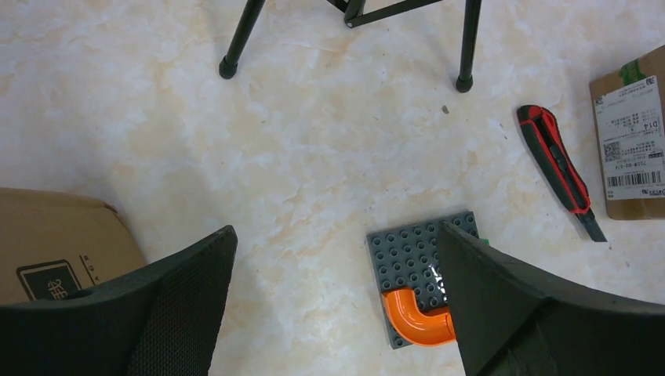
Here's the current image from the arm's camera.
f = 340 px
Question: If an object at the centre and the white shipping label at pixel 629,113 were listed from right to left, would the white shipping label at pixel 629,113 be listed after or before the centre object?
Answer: before

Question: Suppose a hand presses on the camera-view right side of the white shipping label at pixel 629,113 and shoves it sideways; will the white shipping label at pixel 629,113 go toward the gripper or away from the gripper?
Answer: toward the gripper

